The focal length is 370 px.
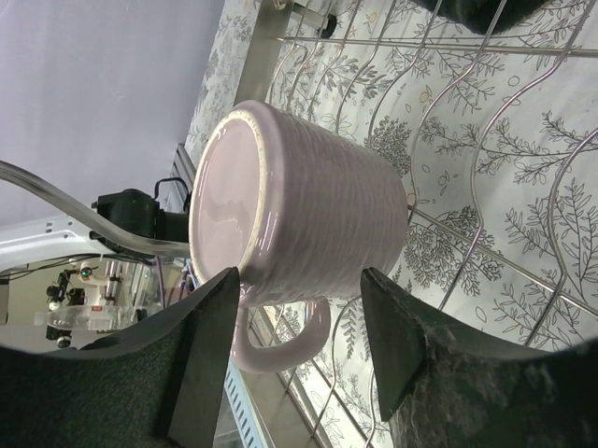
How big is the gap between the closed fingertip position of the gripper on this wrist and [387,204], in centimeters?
6.3

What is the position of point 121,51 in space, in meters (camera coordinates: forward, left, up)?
(0.670, 0.336, 0.327)

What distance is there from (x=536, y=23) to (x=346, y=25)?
18.6 centimetres

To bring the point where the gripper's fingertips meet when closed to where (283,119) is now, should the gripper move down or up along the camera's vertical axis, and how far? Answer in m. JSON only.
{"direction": "up", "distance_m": 0.067}

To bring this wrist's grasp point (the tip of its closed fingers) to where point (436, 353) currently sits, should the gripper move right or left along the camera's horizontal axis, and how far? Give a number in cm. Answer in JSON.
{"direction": "right", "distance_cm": 2.6}

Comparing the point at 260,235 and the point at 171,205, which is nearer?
the point at 260,235

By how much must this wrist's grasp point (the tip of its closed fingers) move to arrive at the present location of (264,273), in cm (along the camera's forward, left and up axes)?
(0.3, 1.5, 0.0)

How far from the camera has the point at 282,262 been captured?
15.4 centimetres

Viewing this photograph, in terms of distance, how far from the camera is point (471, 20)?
215 mm

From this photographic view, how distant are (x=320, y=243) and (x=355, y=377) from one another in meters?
0.163

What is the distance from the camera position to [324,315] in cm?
21.0

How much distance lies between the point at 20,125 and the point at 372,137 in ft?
2.268

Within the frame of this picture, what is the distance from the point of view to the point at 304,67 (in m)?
0.396

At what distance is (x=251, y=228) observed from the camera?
15.6 cm

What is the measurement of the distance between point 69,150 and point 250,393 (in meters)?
0.625

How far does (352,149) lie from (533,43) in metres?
0.117

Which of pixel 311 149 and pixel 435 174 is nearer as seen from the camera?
pixel 311 149

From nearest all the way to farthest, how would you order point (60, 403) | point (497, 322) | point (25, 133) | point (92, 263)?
1. point (60, 403)
2. point (497, 322)
3. point (25, 133)
4. point (92, 263)

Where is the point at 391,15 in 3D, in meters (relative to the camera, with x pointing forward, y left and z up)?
(0.291, -0.071, 0.171)

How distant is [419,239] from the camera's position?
244 mm

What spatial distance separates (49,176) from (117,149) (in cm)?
14.0

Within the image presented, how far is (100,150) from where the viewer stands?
746mm

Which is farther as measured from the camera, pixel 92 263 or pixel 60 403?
pixel 92 263

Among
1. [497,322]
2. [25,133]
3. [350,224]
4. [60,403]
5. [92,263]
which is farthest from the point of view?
[92,263]

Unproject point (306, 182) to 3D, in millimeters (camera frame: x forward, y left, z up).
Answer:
(151, -2, 19)

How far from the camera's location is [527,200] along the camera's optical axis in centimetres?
18.9

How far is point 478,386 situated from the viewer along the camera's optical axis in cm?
5.2
